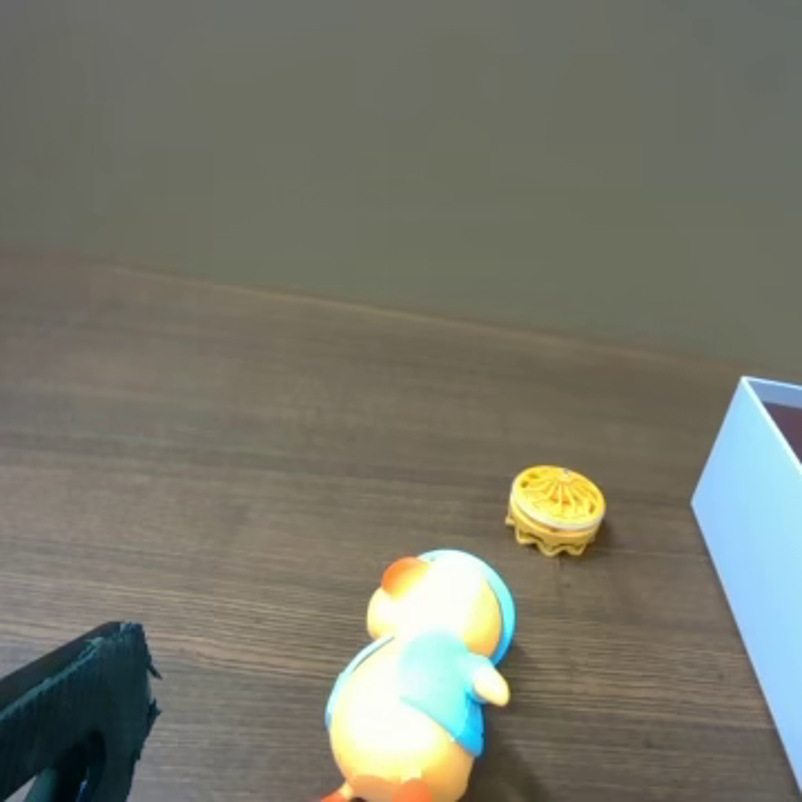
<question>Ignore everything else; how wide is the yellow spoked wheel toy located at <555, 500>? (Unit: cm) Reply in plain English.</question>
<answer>It's about 4.8 centimetres across.</answer>
